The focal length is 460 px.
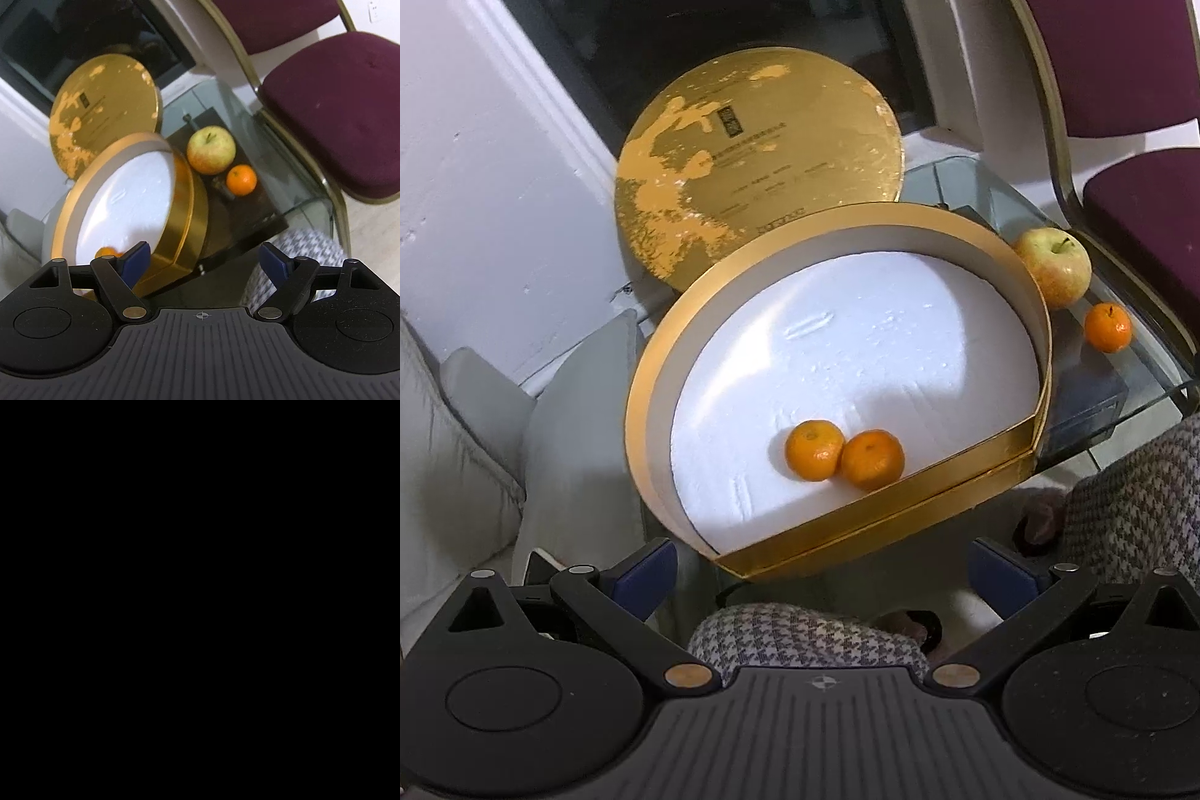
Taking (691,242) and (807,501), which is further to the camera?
(691,242)

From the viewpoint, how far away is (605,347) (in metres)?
0.588

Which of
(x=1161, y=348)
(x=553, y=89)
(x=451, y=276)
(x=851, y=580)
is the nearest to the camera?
(x=1161, y=348)

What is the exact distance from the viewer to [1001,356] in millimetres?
359

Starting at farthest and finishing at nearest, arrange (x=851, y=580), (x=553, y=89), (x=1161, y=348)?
(x=851, y=580) → (x=553, y=89) → (x=1161, y=348)

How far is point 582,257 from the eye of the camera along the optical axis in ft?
1.924

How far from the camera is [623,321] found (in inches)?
23.86

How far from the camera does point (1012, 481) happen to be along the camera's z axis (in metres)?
0.305

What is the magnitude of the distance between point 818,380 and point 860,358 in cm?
4.4

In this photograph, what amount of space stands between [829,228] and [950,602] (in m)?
0.578

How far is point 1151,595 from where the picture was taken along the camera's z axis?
0.212 feet

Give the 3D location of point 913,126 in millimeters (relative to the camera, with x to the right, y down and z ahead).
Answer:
(184, -464, 657)

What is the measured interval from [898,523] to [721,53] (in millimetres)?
649

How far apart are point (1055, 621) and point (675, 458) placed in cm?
41.4

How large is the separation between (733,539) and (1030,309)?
1.017ft

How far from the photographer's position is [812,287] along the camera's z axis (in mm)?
493

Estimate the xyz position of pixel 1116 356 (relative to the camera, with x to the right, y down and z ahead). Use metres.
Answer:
(0.295, -0.046, 0.356)

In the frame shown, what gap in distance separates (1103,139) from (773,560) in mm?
708

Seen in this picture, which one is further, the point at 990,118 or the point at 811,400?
the point at 990,118

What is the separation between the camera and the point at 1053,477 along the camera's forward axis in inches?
26.46

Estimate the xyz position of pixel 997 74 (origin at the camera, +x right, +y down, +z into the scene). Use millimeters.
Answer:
(264, -460, 476)

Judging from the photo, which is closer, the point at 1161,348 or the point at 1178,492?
the point at 1178,492

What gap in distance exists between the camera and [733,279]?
49.7 cm
